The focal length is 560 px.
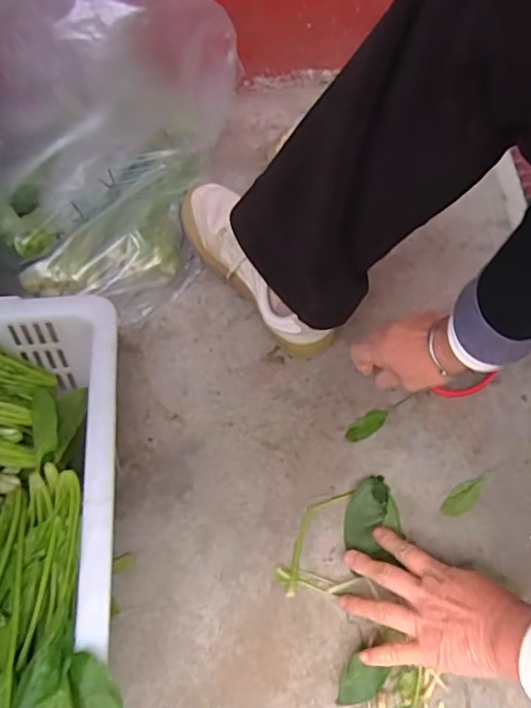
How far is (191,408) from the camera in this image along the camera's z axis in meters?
0.639

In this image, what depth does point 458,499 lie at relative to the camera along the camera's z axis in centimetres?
57.5

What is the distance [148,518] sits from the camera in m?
0.575

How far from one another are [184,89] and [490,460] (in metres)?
0.546

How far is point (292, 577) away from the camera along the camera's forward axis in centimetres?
53.8

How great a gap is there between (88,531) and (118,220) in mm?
382

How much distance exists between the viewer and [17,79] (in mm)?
586

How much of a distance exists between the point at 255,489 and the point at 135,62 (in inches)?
17.91

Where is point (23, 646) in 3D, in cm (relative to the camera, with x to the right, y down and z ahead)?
(-16.5, 20.0, 39.1)

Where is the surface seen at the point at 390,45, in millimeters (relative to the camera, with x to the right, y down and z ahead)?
(87, -214, 387)

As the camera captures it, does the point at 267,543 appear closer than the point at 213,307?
Yes

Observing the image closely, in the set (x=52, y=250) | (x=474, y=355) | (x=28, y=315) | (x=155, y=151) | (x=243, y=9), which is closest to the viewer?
(x=474, y=355)

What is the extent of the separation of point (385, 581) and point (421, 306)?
349mm

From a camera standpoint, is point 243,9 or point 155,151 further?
point 243,9

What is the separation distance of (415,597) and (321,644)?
0.105m

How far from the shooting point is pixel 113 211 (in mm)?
670

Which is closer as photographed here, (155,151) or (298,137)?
(298,137)

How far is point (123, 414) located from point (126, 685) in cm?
26.1

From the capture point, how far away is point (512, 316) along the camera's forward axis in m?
0.421

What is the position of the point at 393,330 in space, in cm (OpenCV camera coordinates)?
(12.8, -2.3, 55.4)

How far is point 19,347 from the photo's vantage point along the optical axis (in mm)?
577

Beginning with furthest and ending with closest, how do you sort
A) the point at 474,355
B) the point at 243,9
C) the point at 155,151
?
the point at 243,9 > the point at 155,151 > the point at 474,355

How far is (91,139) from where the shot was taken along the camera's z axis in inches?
25.26
